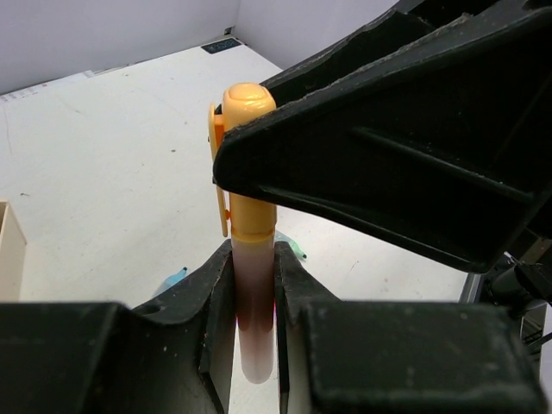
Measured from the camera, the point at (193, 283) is 9.5 cm away.
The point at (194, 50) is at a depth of 73.1 cm.
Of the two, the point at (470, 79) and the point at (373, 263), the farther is the point at (373, 263).
